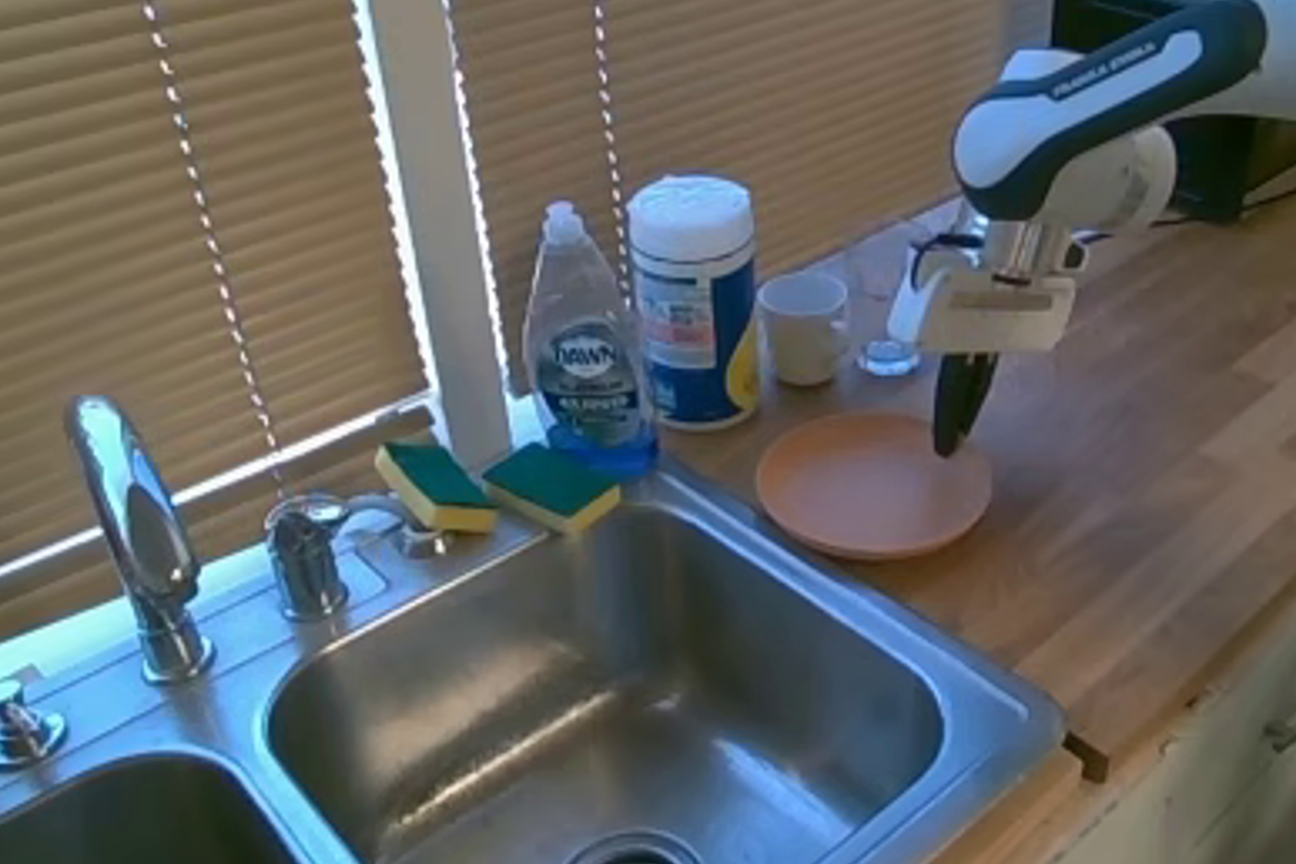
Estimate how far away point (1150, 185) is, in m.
1.00
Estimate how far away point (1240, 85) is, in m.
0.84
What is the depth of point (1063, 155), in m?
0.92
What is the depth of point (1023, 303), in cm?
114.6
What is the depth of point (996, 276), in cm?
110.1
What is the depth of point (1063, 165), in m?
0.93
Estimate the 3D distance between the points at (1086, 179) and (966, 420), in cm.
27.4
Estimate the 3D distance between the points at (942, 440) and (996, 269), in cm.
16.0
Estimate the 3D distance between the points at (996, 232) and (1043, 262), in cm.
5.0
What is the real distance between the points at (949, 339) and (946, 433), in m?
0.10
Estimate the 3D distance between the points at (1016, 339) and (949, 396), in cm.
7.6
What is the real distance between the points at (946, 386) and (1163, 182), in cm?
25.7
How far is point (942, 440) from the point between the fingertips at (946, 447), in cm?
1.2
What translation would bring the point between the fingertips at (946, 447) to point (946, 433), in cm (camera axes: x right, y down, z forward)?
-0.1, -1.3, -1.4
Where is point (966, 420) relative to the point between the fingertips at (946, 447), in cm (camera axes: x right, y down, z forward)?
1.6, -2.4, -1.2
